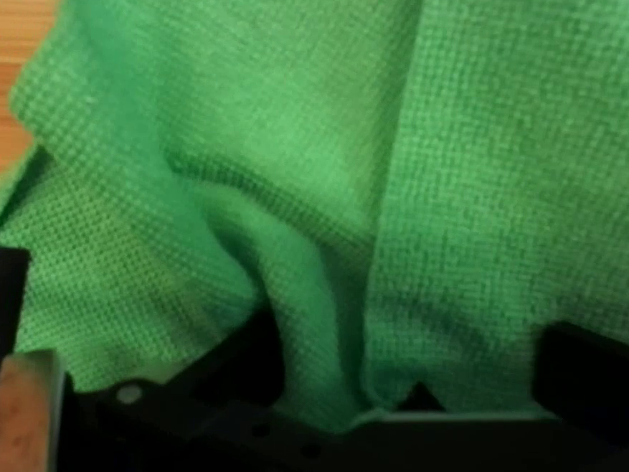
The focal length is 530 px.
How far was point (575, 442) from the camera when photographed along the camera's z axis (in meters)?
0.079

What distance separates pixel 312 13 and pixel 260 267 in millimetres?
65

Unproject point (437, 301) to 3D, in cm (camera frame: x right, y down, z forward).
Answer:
(3.1, 1.6, 13.2)

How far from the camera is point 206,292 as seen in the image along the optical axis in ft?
0.430

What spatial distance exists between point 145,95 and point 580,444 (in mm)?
119

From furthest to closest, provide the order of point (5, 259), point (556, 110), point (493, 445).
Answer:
point (5, 259), point (556, 110), point (493, 445)

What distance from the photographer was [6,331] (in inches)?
5.71

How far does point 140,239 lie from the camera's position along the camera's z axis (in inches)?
5.10

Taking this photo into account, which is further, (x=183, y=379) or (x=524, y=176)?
(x=524, y=176)

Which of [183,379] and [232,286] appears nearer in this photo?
[183,379]

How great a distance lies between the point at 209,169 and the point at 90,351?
0.200 feet

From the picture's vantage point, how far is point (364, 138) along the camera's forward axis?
132 millimetres

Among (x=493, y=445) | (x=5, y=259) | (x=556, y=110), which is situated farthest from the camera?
(x=5, y=259)

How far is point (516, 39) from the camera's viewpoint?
118mm

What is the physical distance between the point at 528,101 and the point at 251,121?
0.067 meters

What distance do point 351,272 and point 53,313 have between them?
3.26 inches

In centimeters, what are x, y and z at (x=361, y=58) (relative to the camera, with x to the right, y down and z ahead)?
(1.2, -4.4, 13.1)

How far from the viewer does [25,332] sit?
5.76 inches

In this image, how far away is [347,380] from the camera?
14.0 centimetres

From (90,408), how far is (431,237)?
83mm

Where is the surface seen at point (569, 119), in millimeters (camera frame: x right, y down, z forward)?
(58, -26, 120)

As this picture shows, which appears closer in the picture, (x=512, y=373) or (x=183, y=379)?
(x=183, y=379)

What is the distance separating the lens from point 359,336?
13.9cm
